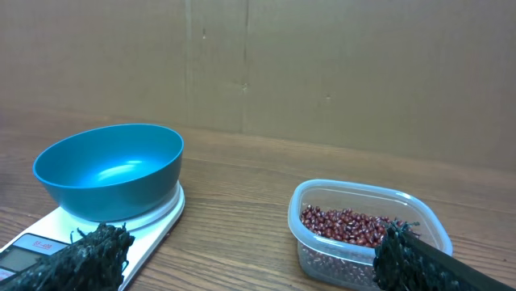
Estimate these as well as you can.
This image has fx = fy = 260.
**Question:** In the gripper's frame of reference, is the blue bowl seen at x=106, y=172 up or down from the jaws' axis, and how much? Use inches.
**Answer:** 4.9 in down

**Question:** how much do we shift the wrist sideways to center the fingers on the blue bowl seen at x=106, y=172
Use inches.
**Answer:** 8.7 in to the left

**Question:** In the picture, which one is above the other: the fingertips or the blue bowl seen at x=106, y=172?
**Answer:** the blue bowl seen at x=106, y=172

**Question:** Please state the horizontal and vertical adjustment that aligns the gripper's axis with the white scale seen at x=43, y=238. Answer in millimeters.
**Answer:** 243 mm to the left and 150 mm down

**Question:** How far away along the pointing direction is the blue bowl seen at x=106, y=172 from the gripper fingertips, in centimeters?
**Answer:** ~25.7 cm

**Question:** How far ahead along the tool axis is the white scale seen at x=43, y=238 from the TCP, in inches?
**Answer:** ~5.9 in

